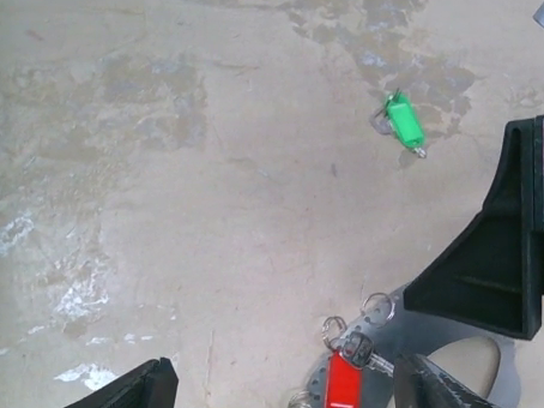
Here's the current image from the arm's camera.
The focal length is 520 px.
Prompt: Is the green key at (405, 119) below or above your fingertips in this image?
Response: above

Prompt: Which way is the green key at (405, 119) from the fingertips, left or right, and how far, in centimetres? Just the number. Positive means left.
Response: -8.0

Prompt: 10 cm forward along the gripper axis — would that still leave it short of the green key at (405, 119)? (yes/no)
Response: yes

